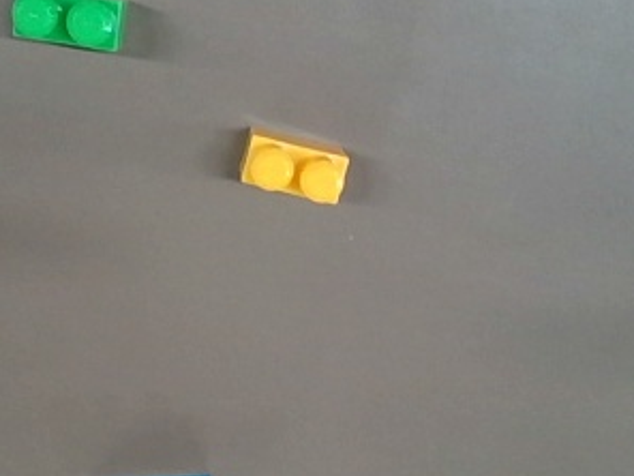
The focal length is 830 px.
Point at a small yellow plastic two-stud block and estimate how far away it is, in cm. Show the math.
Position in the image: (277, 164)
Endpoints: (244, 154), (344, 178)
Size in pixels = √((344 − 244)² + (178 − 154)²) = 103 px
Real size ≈ 6.3 cm
Depth = focal length × real size / size in pixels = 830 × 6.3 / 103 = 50.8 cm
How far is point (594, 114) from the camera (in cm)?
54.7
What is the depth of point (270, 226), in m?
0.566
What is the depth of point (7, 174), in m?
0.556
